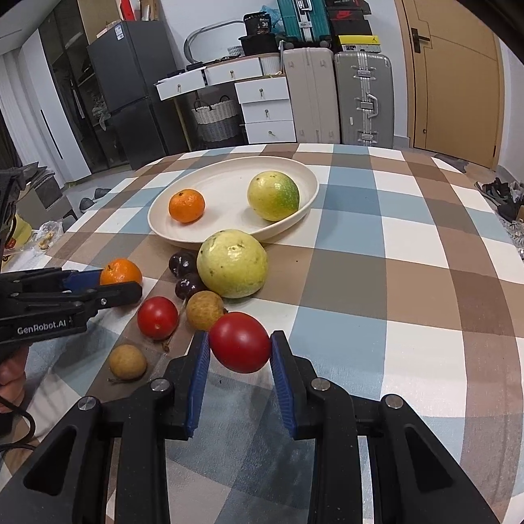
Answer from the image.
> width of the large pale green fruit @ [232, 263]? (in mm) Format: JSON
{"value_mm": 46}
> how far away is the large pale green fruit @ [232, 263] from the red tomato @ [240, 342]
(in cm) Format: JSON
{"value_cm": 6.0}
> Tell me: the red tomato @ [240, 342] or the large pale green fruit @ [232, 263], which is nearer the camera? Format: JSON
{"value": "red tomato"}
